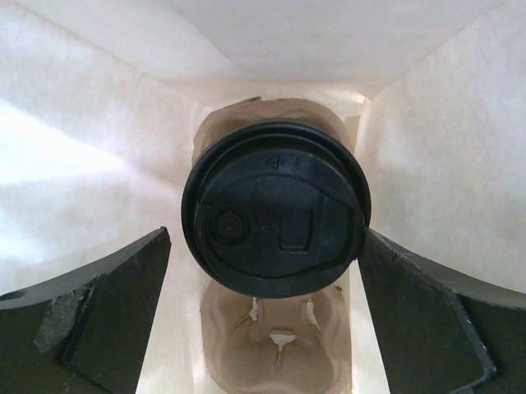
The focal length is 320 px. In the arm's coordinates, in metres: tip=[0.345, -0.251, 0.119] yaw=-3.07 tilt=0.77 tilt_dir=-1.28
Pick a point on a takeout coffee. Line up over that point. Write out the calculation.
Takeout coffee: pixel (275, 205)
Where the gripper would land: (260, 231)
Offset right in the picture: about 0.010 m
Offset up in the picture: about 0.015 m
Picture right, in the arm's axes = (cos(yaw), sin(yaw)) = (cos(-3.07), sin(-3.07)) = (-0.997, -0.072)
Picture up, in the arm's axes = (-sin(yaw), cos(yaw)) = (0.072, -0.997)
Move = offset right * picture right + offset up * picture up = 0.010 * (-0.997, -0.072) + 0.015 * (0.072, -0.997) = (-0.009, -0.016) m
New position = tip + move = (0.345, -0.251) + (-0.009, -0.016) = (0.336, -0.267) m
Distance to move = sqrt((-0.009)^2 + (-0.016)^2) = 0.018 m
Lined up to begin with (within 0.02 m)? 0.018 < 0.02, so yes
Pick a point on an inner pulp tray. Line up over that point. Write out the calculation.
Inner pulp tray: pixel (275, 353)
Where the gripper would land: (260, 231)
Offset right in the picture: about -0.011 m (measured parallel to the ground, though from here the point appears right of the landing spot)
Offset up in the picture: about -0.133 m
Picture right, in the arm's axes = (cos(yaw), sin(yaw)) = (cos(-3.07), sin(-3.07)) = (-0.997, -0.072)
Picture up, in the arm's axes = (-sin(yaw), cos(yaw)) = (0.072, -0.997)
Move = offset right * picture right + offset up * picture up = -0.011 * (-0.997, -0.072) + (-0.133) * (0.072, -0.997) = (0.001, 0.133) m
New position = tip + move = (0.345, -0.251) + (0.001, 0.133) = (0.346, -0.118) m
Distance to move = sqrt(0.001^2 + 0.133^2) = 0.133 m
Lined up to begin with (within 0.02 m)? 0.133 >= 0.02, so no
